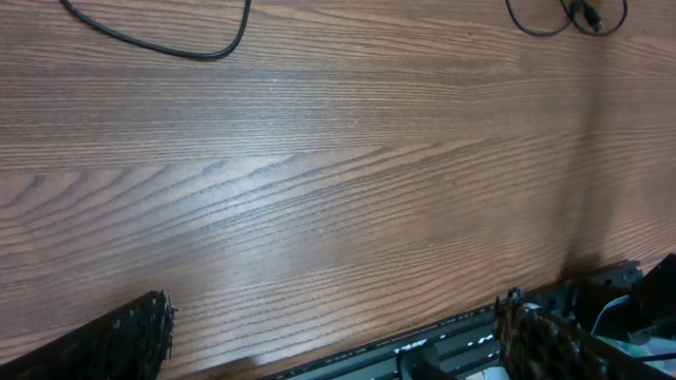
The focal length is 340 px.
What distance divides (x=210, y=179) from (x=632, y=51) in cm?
74.1

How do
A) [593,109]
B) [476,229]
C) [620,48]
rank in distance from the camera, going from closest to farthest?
[476,229] → [593,109] → [620,48]

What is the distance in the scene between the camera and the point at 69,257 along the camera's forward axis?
0.895ft

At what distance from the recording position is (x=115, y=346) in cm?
7.4

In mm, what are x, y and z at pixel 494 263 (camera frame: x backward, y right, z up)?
(-430, 196, -92)

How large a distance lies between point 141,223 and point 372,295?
0.233 meters

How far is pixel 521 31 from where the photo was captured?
505mm

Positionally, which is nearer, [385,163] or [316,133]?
[316,133]

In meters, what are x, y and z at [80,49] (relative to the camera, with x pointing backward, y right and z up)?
(-0.294, -0.224, 0.122)

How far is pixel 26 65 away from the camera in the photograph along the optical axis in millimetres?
278

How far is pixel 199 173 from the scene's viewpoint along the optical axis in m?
0.317

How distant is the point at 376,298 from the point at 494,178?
225 mm

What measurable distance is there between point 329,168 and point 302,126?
52 mm

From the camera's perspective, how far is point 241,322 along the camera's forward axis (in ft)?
1.029

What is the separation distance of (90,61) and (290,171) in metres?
0.199

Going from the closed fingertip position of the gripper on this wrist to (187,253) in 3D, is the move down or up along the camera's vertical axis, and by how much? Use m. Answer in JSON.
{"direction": "down", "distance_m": 0.023}

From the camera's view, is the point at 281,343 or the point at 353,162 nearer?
the point at 281,343

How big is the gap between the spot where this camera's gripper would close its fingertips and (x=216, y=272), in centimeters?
24.7

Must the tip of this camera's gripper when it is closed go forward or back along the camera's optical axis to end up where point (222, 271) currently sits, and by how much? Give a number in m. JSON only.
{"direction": "forward", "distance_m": 0.218}

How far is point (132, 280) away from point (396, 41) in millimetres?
379

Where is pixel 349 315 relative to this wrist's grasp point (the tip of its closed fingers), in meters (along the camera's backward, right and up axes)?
(-0.257, 0.011, -0.095)

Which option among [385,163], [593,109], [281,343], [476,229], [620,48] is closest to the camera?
[281,343]

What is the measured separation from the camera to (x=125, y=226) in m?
0.290

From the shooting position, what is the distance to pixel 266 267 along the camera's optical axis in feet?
1.077

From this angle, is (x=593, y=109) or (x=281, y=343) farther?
(x=593, y=109)

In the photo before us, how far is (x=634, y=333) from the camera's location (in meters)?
0.348

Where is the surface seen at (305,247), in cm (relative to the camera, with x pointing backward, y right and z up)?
(-34.5, -3.3, -5.7)
